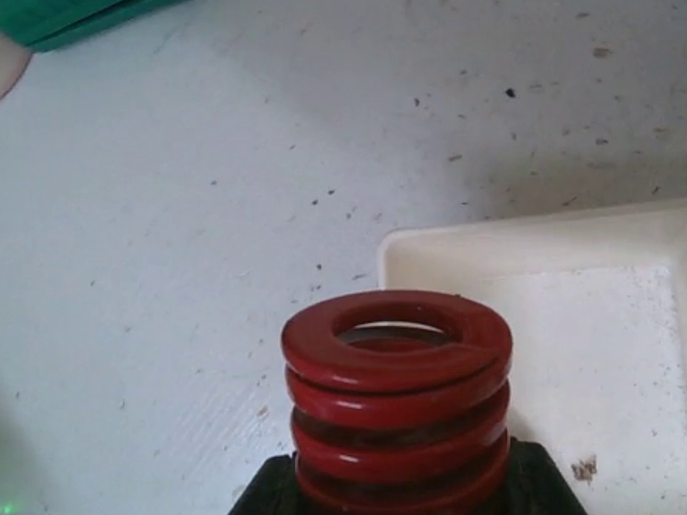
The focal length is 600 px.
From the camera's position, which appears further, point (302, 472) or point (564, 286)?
point (564, 286)

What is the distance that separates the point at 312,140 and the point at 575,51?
0.13 meters

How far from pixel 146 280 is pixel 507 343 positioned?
272mm

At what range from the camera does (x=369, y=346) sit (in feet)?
0.30

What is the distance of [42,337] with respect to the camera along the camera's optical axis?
1.134 ft

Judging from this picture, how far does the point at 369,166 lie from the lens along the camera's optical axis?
0.28 meters

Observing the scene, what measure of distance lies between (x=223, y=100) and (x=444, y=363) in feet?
0.91

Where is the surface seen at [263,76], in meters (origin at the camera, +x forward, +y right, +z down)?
(0.318, -0.041, -0.094)

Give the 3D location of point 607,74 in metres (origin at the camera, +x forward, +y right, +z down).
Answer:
(0.250, 0.114, -0.079)

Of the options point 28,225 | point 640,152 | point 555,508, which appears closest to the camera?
point 555,508

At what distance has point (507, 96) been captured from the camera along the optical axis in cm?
26.6

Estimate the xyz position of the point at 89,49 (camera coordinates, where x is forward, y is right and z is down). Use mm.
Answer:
(368, -150, -123)

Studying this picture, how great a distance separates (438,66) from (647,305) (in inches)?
5.62

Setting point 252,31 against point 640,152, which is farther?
point 252,31

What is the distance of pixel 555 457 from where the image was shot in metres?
0.23

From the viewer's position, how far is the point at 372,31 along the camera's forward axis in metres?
0.30

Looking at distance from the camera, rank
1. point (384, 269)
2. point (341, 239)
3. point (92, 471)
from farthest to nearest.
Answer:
1. point (92, 471)
2. point (341, 239)
3. point (384, 269)

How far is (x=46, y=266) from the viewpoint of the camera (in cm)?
35.4

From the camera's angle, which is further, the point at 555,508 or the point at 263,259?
the point at 263,259

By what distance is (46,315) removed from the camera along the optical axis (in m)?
0.35

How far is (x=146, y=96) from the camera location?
346 mm

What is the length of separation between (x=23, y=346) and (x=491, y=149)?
279 millimetres
